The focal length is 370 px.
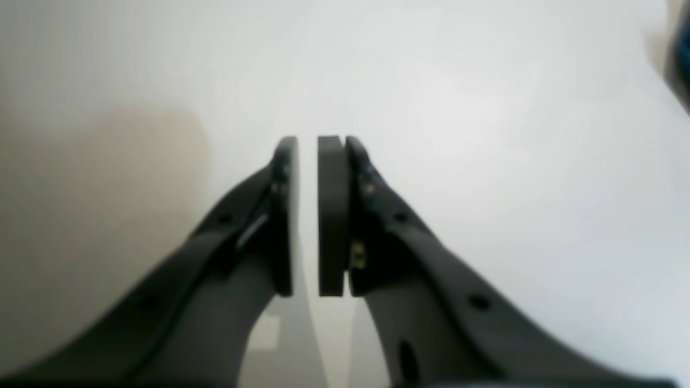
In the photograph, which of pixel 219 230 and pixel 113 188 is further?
pixel 113 188

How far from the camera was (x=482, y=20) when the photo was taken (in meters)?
0.19

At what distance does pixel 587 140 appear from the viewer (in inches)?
7.40

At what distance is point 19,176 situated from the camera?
0.689 ft

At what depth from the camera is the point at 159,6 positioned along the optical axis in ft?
0.69

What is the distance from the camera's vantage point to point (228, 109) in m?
0.20

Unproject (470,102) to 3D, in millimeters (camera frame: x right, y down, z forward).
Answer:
(63, -47, 193)

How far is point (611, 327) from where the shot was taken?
18.0 cm

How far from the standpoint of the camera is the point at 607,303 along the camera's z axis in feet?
0.59

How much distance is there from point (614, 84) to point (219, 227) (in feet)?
0.66

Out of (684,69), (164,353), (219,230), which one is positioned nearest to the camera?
(164,353)

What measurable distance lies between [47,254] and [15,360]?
6.7 centimetres

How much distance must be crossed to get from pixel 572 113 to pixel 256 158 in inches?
6.29

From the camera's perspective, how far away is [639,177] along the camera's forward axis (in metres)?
0.18

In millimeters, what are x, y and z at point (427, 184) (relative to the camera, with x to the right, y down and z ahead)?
(41, -5, 192)

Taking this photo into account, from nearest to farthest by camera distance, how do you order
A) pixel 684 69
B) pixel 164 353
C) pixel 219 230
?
pixel 164 353
pixel 219 230
pixel 684 69

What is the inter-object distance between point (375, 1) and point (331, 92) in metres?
0.05

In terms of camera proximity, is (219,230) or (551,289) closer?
(219,230)

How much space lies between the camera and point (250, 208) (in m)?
0.09

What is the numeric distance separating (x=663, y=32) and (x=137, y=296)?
0.24 metres

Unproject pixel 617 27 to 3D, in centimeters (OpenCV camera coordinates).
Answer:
(13.2, -8.1, 18.8)

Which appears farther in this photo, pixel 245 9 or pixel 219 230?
pixel 245 9
